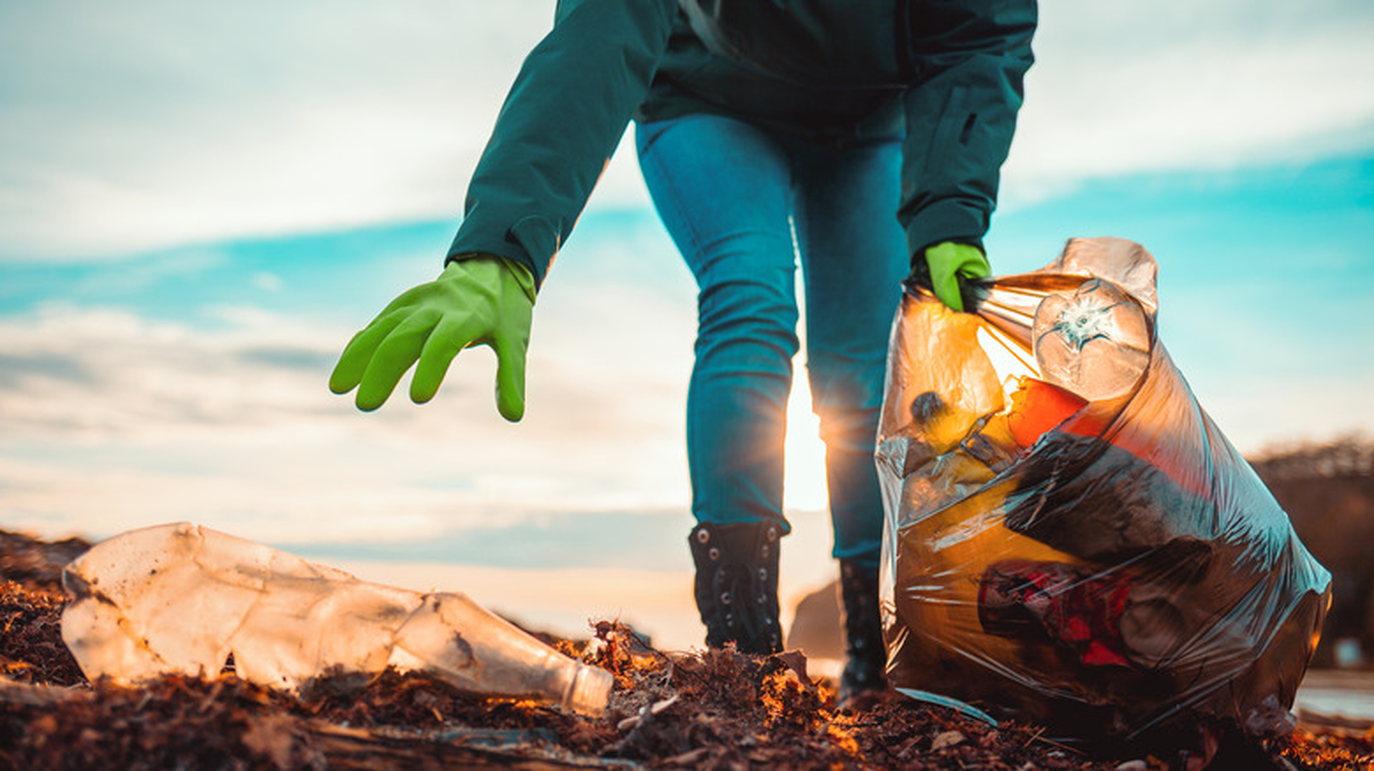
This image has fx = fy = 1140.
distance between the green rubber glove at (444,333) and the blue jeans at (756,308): 506mm
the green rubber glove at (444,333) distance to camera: 1014mm
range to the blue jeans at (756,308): 1416mm
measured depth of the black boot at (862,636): 1521mm
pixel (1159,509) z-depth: 1096mm
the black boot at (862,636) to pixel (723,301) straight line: 488mm
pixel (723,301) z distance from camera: 1433mm
